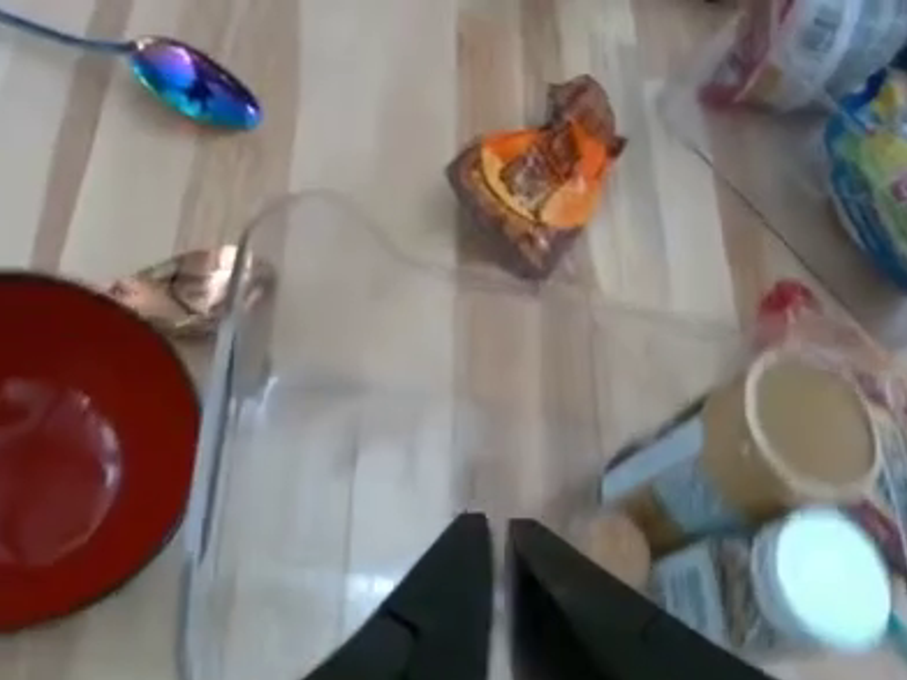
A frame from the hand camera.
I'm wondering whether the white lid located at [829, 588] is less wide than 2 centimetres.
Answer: Nope.
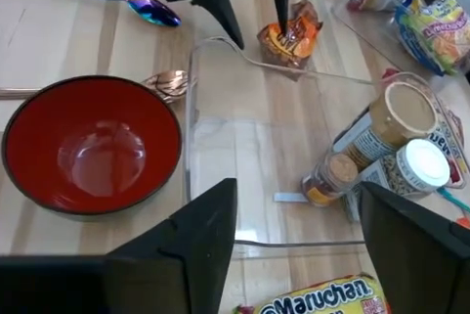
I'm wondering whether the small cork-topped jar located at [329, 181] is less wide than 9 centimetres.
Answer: Yep.
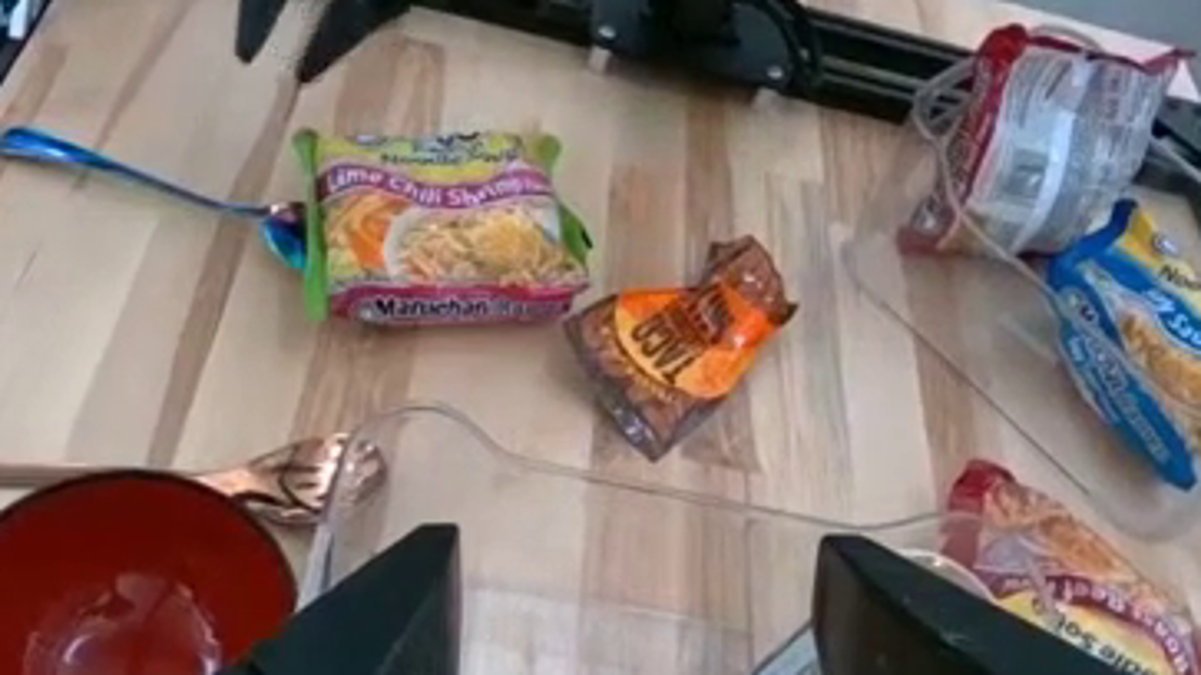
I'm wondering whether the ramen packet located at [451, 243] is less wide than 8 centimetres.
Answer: Nope.
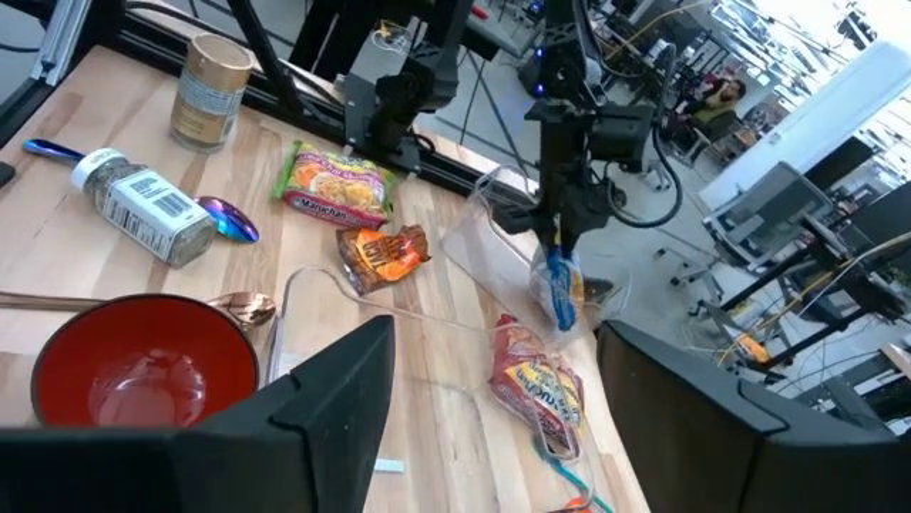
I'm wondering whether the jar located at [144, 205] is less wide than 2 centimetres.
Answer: Nope.
